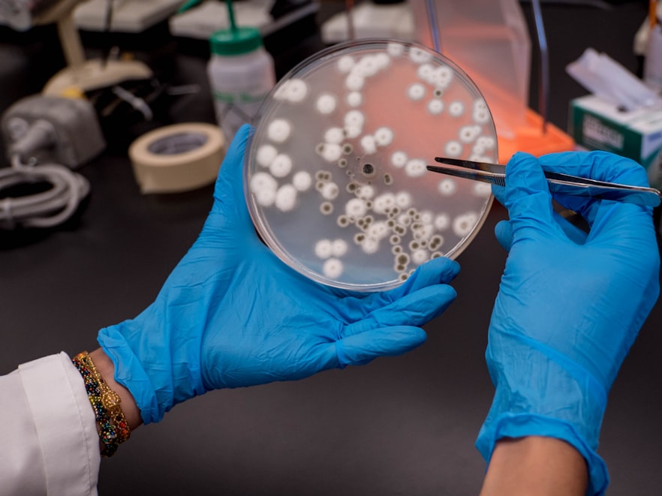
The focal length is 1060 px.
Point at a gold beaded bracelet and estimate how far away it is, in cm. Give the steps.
Location: (103, 405)
Endpoints: (82, 352), (116, 449)
Span in the image = √((116 − 82)² + (449 − 352)²) = 103 px
Actual span ≈ 6.4 cm
Distance from the camera = focal length × actual span ÷ span in the image = 1060 × 6.4 ÷ 103 = 65.9 cm
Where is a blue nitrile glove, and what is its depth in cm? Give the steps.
Location: (260, 313)
Endpoints: (100, 334), (455, 292)
Span in the image = √((455 − 100)² + (334 − 292)²) = 357 px
Actual span ≈ 23.0 cm
Distance from the camera = focal length × actual span ÷ span in the image = 1060 × 23.0 ÷ 357 = 68.3 cm
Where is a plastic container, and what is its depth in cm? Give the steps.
Location: (369, 163)
Endpoints: (288, 264), (450, 61)
Span in the image = √((450 − 288)² + (264 − 61)²) = 260 px
Actual span ≈ 17.3 cm
Distance from the camera = focal length × actual span ÷ span in the image = 1060 × 17.3 ÷ 260 = 70.5 cm
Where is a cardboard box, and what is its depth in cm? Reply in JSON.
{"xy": [637, 134], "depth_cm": 83.4}
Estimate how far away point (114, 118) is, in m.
1.054
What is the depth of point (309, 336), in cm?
67.3
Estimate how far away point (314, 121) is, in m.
0.704
